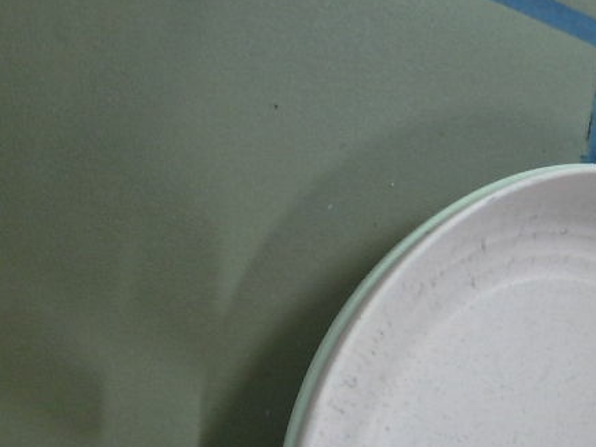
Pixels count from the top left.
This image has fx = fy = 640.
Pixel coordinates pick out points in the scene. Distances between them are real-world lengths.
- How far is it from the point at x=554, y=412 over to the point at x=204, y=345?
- Approximately 13.9 cm.
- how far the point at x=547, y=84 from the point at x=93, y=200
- Approximately 17.7 cm.
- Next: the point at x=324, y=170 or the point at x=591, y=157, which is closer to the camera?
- The point at x=324, y=170.
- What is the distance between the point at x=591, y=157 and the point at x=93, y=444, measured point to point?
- Approximately 21.7 cm.
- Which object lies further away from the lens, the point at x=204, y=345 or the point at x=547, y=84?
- The point at x=547, y=84.
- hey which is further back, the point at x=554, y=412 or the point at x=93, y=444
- The point at x=554, y=412.
